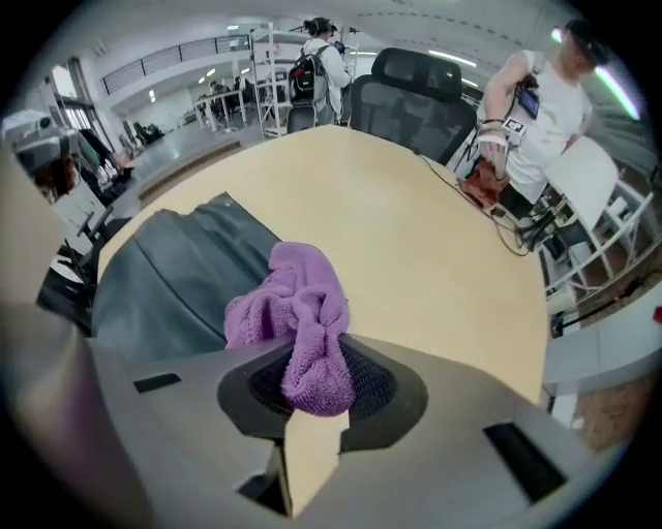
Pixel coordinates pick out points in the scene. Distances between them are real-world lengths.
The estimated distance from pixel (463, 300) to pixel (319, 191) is 32.6 cm.
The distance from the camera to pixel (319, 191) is 30.3 cm.
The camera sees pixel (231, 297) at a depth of 15.7 cm.
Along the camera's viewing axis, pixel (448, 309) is 18.8 cm out.
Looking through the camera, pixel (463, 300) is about 19.6 cm away.
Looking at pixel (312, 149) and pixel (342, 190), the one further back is pixel (312, 149).
